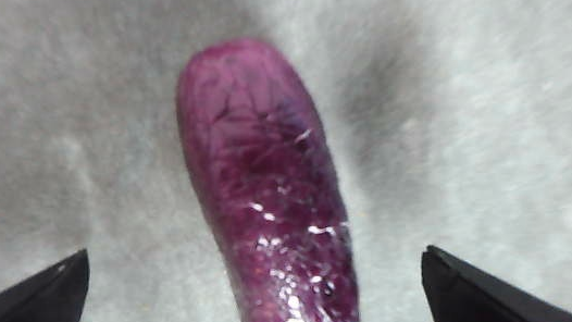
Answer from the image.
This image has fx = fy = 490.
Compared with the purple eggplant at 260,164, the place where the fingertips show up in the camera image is lower.
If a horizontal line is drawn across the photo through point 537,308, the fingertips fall above it.
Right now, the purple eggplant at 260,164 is 28mm from the gripper tips.
